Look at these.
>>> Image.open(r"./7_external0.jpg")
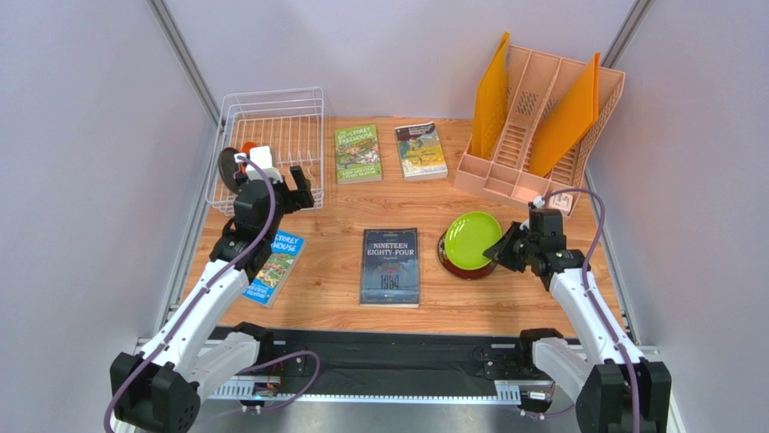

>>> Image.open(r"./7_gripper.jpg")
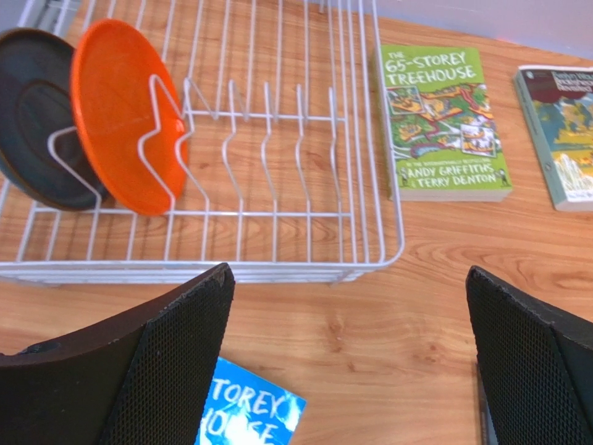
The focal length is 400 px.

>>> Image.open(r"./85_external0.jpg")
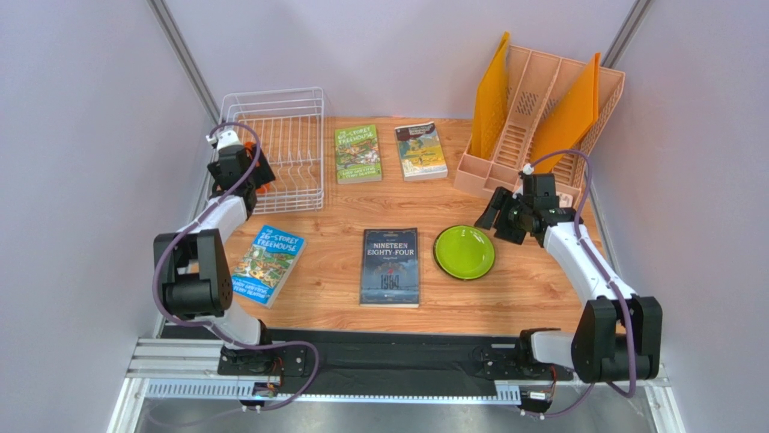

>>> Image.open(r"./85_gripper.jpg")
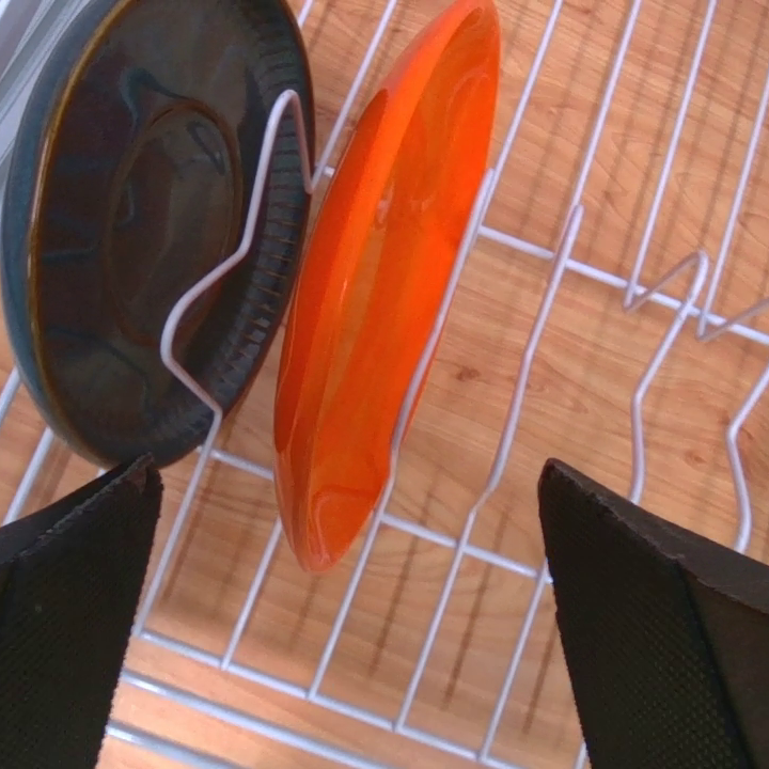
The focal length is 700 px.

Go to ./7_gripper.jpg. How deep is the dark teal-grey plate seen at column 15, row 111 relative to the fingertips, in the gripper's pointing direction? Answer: ~15.6 cm.
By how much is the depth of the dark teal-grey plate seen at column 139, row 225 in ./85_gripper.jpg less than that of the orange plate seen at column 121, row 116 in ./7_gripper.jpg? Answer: 13.8 cm.
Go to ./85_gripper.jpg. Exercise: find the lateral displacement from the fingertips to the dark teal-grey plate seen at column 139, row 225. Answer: Left: 5.1 cm.
